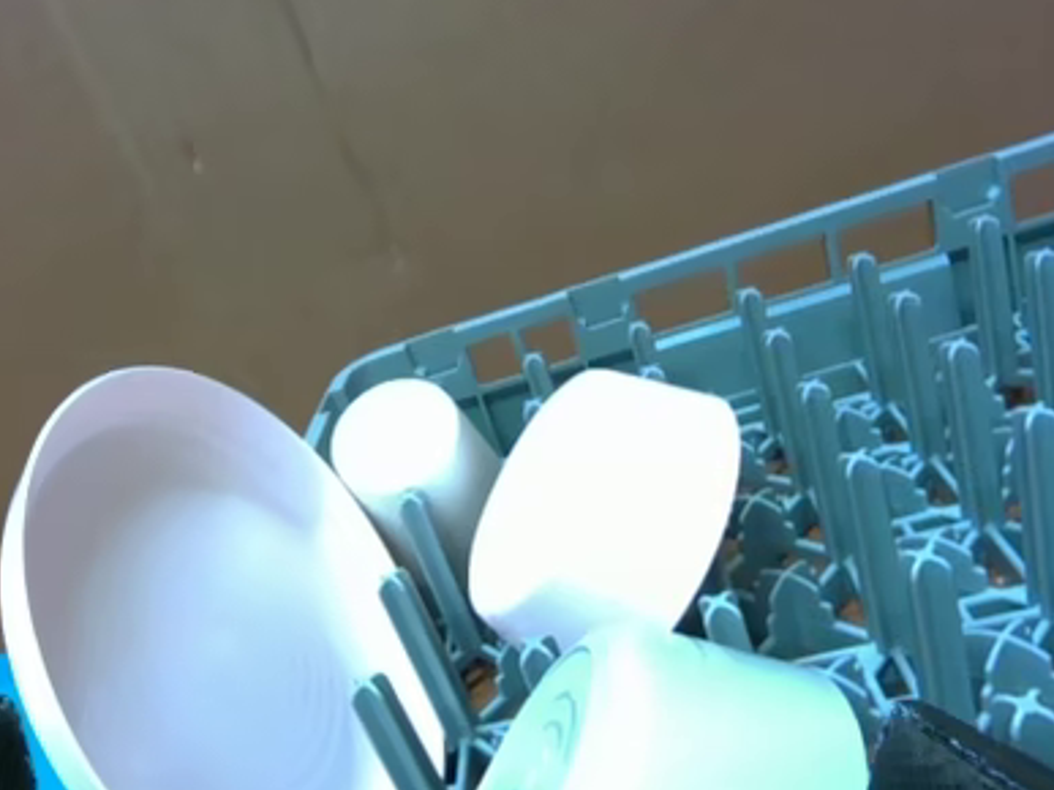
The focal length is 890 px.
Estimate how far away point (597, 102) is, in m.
0.552
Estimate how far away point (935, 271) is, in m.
0.437
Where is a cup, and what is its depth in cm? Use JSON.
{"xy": [597, 538], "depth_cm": 27.3}
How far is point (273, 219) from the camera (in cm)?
60.7
